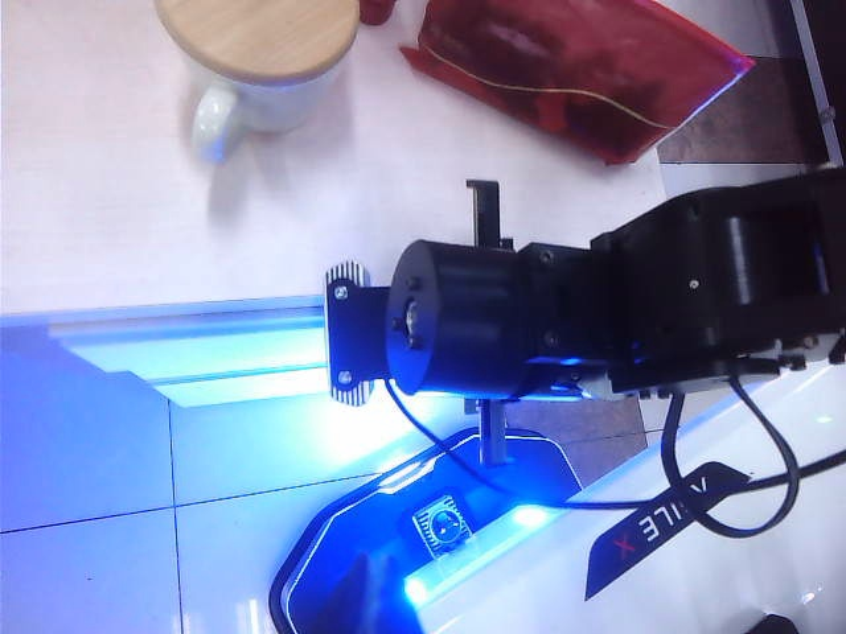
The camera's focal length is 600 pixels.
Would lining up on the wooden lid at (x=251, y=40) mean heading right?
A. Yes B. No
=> B
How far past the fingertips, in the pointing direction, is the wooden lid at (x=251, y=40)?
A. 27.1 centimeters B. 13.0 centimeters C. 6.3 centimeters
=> A
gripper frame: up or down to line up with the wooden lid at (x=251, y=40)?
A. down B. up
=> B
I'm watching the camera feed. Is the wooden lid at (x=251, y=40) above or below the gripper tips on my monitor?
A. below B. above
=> B
